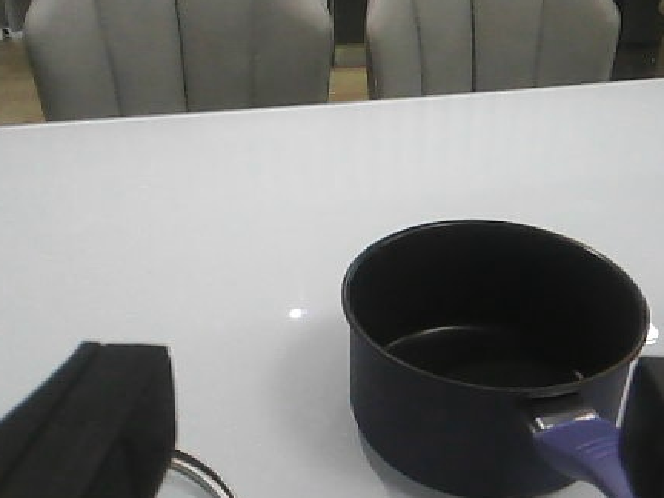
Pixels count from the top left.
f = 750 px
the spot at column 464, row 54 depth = 139.6 centimeters.
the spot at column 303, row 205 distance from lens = 70.2 centimeters.
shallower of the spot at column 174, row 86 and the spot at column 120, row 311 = The spot at column 120, row 311.
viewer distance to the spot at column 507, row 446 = 36.7 centimeters.
